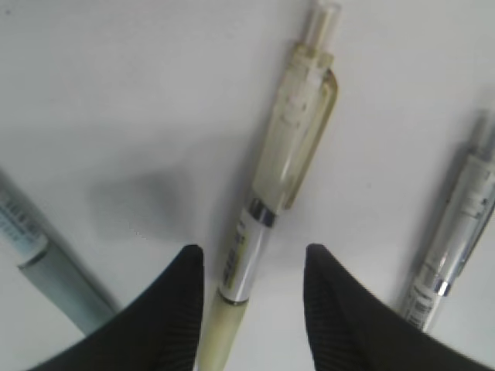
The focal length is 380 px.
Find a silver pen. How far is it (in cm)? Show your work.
Position in the image: (452, 240)
Opposite edges: (444, 209), (486, 227)
Apparent span = √((486 − 444)² + (227 − 209)²) = 46 px
Actual span ≈ 1.4 cm
Depth = focal length × actual span / apparent span = 380 × 1.4 / 46 = 11.6 cm
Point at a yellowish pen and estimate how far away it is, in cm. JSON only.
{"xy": [271, 209], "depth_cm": 11.2}
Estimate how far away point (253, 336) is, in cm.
15.0
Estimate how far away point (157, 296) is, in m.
0.087
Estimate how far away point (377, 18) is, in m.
0.097
